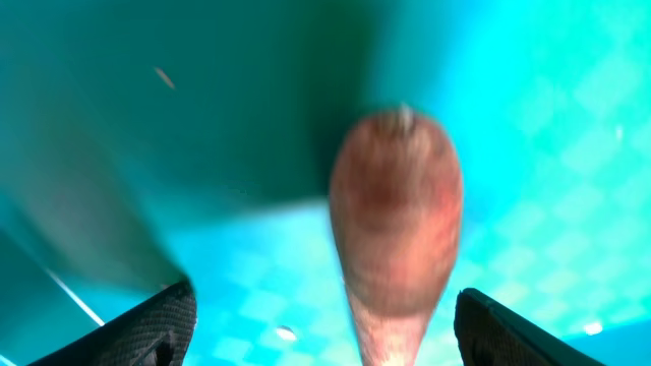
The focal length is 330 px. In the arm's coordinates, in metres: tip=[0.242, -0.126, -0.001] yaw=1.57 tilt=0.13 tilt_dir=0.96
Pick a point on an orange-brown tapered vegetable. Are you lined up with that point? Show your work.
Orange-brown tapered vegetable: pixel (397, 189)
Going straight down, the gripper lands at: (321, 286)
Error right in the image ≈ 0.015 m
Error up in the image ≈ 0.040 m
Image right, in the arm's axes = (cos(yaw), sin(yaw)) = (cos(1.57), sin(1.57)) = (0.001, 1.000)
Image up, in the arm's axes = (-sin(yaw), cos(yaw)) = (-1.000, 0.001)
Move = error right × image right + error up × image up = 0.015 × (0.001, 1.000) + 0.040 × (-1.000, 0.001) = (-0.040, 0.015) m
New position = tip + move = (0.242, -0.126) + (-0.040, 0.015) = (0.202, -0.111) m
Length of the move = √((-0.040)² + 0.015²) = 0.043 m
Lined up (within 0.02 m)? 0.043 ≥ 0.02, so no
